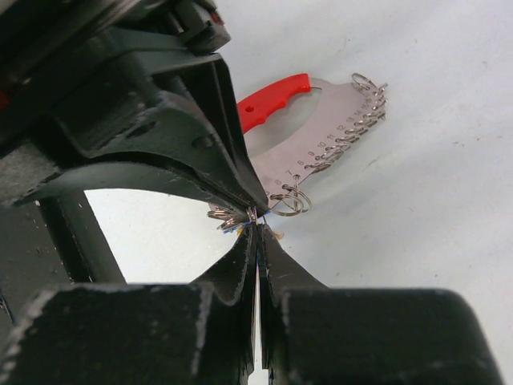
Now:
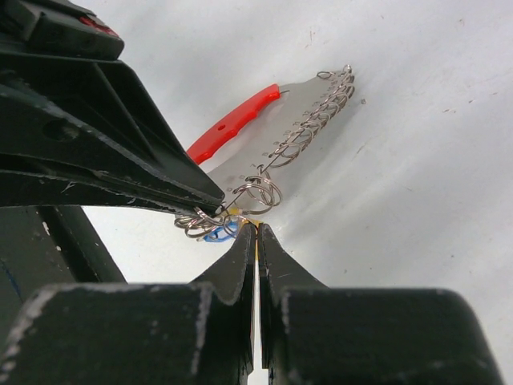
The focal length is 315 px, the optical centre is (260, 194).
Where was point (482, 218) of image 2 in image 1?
[467, 246]
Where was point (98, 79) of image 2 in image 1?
moved
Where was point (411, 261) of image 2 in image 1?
[399, 275]
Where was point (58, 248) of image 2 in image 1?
[38, 203]
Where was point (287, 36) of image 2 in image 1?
[322, 36]
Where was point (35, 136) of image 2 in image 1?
moved
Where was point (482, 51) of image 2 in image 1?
[497, 96]
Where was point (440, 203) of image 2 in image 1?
[434, 226]
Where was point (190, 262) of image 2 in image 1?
[184, 242]
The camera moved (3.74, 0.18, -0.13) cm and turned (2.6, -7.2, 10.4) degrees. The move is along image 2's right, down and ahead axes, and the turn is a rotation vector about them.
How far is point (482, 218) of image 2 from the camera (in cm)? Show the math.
Match in image 1: (467, 246)
Lens distortion: small
Corrected for the turn = (467, 246) rotated by (-2.6, 7.2, -10.4) degrees = (539, 220)
Disparity in x = 539 - 482 = 57 px
Pixels from centre = 539 - 260 = 279 px
Depth = (focal length * move right - pixels from centre * move ahead) / disparity = (315 * 3.74 - 279 * (-0.13)) / 57 = (1178.1 - (-36.27)) / 57 = 1214.37 / 57 = 21.3 cm
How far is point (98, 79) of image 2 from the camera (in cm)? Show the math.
Match in image 1: it moved, so can't triangulate
Depth by eye ~ 12.6 cm
